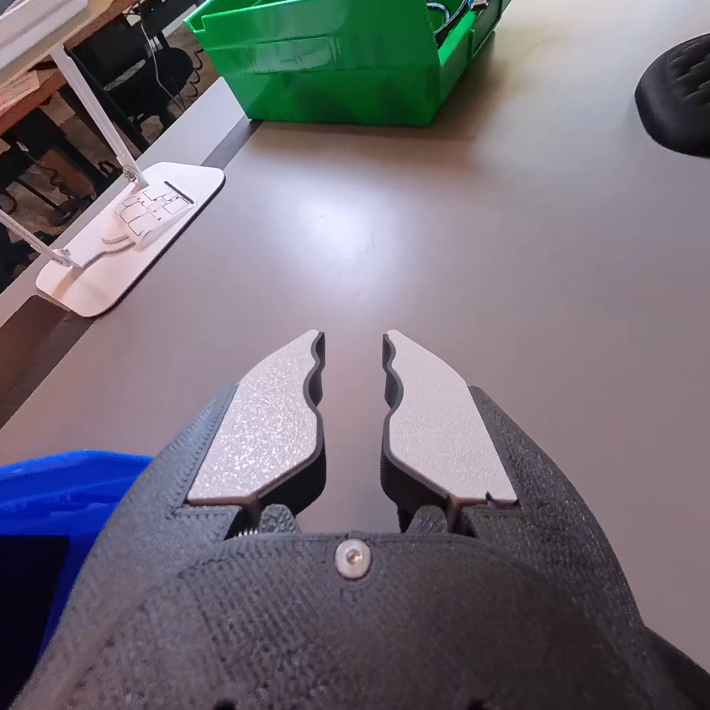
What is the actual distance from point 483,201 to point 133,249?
361 mm

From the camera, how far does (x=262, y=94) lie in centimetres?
35.8

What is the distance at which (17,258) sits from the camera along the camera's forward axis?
163.9 cm

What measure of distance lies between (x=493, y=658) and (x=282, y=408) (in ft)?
0.213

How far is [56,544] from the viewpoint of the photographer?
0.176 metres

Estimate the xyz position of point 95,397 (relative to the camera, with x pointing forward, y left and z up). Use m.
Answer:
(0.252, 0.220, -0.036)

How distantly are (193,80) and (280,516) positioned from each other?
281.9cm

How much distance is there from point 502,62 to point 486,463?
17.03 inches

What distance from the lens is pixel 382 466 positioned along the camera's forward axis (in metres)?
0.075

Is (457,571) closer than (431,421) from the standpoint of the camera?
Yes

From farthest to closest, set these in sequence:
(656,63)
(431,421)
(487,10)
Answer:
(487,10) → (656,63) → (431,421)

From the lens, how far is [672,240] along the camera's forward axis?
18.4 cm

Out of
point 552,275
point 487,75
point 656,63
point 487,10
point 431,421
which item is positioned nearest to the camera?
point 431,421

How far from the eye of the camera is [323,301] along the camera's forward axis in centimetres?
23.5

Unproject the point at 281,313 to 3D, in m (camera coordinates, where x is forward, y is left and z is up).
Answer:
(0.241, 0.059, 0.033)

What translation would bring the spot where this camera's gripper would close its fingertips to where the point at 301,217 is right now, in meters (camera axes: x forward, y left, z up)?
(0.144, 0.052, 0.124)

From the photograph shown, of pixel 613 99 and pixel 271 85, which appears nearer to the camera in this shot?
pixel 613 99

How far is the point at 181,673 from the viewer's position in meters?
0.038

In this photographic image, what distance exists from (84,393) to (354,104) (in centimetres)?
38.2

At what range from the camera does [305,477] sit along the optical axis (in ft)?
0.230

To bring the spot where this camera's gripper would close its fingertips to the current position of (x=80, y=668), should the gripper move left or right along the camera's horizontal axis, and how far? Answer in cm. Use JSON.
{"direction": "left", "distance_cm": 3.6}

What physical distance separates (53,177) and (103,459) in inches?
65.16

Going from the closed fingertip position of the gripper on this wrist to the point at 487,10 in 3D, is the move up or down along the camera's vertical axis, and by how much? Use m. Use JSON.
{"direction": "up", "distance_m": 0.309}

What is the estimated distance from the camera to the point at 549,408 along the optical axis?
0.161 m

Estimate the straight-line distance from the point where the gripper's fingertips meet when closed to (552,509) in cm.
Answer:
10.1

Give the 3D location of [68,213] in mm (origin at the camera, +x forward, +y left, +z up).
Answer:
(2113, 2035, 1006)

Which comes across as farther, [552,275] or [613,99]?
[613,99]
